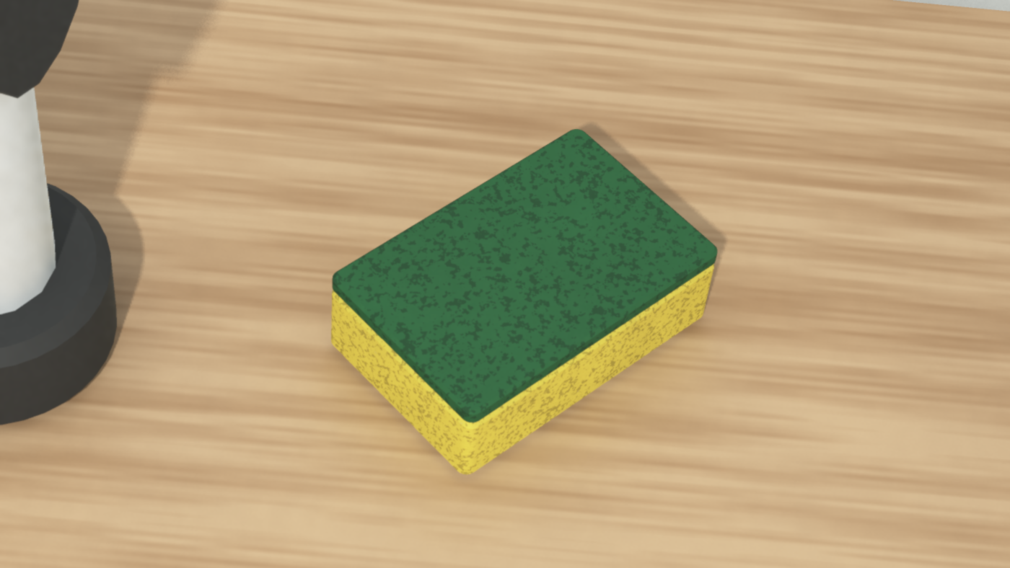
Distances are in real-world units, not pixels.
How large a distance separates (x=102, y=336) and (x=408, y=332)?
0.301 ft

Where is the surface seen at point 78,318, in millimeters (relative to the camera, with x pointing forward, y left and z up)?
(635, 123, -10)

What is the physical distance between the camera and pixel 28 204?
1.992 feet

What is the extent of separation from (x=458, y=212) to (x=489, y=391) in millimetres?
68

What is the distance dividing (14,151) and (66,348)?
0.07 m

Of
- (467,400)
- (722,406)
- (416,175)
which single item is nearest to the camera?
(467,400)

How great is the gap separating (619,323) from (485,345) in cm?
4.2

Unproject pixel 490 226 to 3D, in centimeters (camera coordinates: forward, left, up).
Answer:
(66.7, 0.4, 1.7)

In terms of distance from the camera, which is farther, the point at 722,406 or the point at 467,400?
the point at 722,406

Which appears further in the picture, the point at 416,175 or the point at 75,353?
the point at 416,175

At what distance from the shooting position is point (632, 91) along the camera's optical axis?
754 millimetres

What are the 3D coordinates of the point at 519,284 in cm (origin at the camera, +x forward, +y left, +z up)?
(65.4, -0.4, 0.0)

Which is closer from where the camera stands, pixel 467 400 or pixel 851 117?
pixel 467 400

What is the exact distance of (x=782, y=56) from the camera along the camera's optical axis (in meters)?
0.77

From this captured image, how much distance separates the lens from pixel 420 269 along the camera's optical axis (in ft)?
2.15

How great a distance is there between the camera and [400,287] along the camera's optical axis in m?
0.65

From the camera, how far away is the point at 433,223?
2.187ft

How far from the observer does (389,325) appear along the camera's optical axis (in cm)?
64.1

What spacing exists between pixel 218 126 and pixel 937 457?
0.841ft

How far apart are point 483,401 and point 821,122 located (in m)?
0.19

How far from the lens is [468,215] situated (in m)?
0.67

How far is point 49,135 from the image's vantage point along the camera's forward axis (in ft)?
2.37

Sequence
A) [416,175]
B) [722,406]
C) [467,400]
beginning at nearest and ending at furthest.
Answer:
[467,400] → [722,406] → [416,175]
